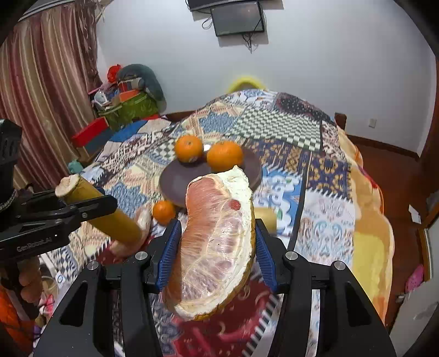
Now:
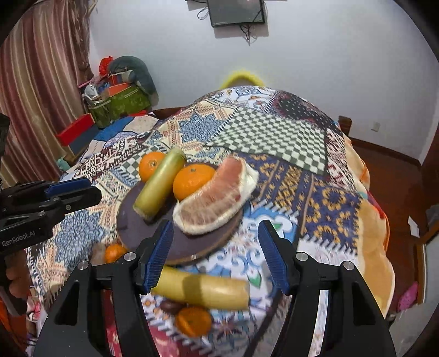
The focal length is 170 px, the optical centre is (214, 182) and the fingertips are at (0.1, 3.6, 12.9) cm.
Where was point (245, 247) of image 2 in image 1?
[267, 193]
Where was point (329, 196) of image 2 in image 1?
[325, 163]
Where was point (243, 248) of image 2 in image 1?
[265, 194]
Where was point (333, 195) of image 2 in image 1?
[328, 162]
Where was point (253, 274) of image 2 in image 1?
[275, 210]
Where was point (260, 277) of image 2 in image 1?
[281, 212]
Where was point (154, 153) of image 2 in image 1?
[188, 136]
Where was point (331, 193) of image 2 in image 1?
[326, 161]
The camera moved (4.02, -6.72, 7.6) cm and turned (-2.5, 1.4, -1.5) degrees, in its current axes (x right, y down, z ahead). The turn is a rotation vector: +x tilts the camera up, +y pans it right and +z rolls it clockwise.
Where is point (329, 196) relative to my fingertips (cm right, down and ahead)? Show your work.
Match in image 1: (325, 163)
Lens distortion: too large to triangulate
Depth by eye ≈ 21.5 cm
Right of the camera ≈ 17.5 cm
Down from the camera ≈ 2.2 cm
Offset = (right, down, depth) − fingertips = (17.5, 2.2, 21.5) − (0.1, 3.6, 12.9) = (17.4, -1.4, 8.6) cm
Is that point where the fingertips would close? no
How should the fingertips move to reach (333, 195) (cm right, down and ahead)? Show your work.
Match in image 1: (328, 162)
Lens distortion: too large to triangulate
Depth by eye ≈ 21.3 cm
Right of the camera ≈ 18.2 cm
Down from the camera ≈ 2.0 cm
Offset = (right, down, depth) − fingertips = (18.2, 2.0, 21.3) − (0.1, 3.6, 12.9) = (18.1, -1.6, 8.4) cm
Is that point where the fingertips would close? no
